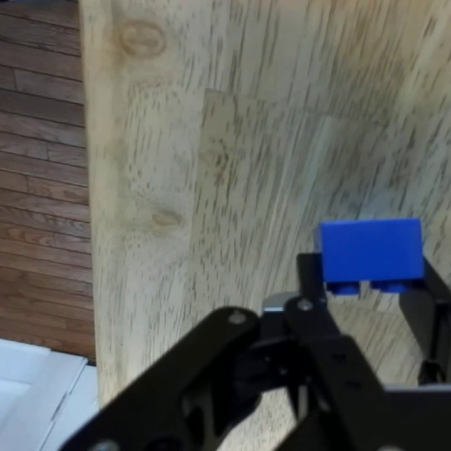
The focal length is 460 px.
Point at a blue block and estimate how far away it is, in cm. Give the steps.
Pixel: (369, 248)
Endpoints: (322, 258), (422, 254)
Span in pixels = √((422 - 322)² + (258 - 254)²) = 100 px
Physical span ≈ 3.2 cm
Distance from the camera = focal length · physical span / span in pixels = 460 · 3.2 / 100 = 14.7 cm
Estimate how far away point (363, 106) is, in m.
0.15
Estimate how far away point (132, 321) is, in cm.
22.2
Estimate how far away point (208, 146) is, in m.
0.17
